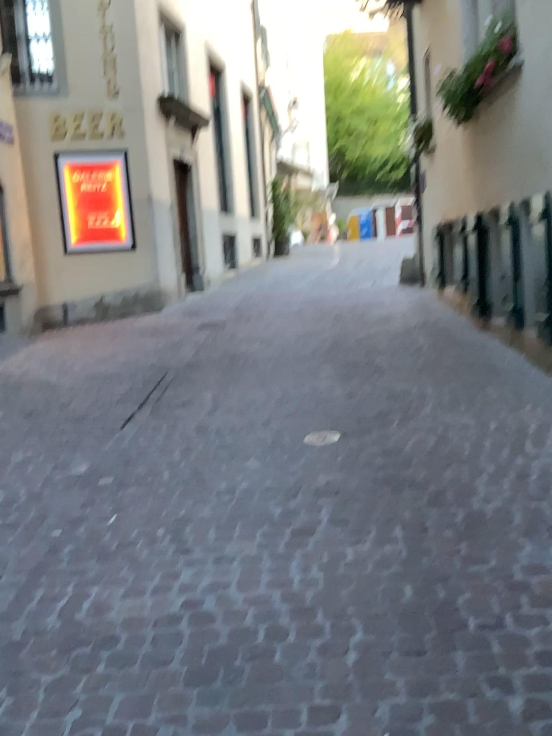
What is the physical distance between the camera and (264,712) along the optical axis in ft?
6.94

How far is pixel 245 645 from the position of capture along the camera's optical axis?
244cm

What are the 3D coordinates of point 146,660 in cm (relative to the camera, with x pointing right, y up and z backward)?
(-39, -89, -240)

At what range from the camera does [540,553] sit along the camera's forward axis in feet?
9.33

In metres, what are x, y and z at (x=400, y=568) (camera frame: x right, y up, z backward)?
(0.44, -0.72, -2.84)

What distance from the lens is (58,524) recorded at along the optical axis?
3.44 m

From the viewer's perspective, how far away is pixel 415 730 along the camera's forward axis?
1.98m

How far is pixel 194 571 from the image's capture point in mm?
2958

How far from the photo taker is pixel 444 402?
15.4 feet

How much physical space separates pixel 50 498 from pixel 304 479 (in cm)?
121

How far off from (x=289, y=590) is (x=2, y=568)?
3.81 feet

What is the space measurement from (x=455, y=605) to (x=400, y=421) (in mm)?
2011

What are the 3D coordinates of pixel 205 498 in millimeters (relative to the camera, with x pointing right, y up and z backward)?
(-332, -611, -3698)

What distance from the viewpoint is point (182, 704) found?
2.17 meters

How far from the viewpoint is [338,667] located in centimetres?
229
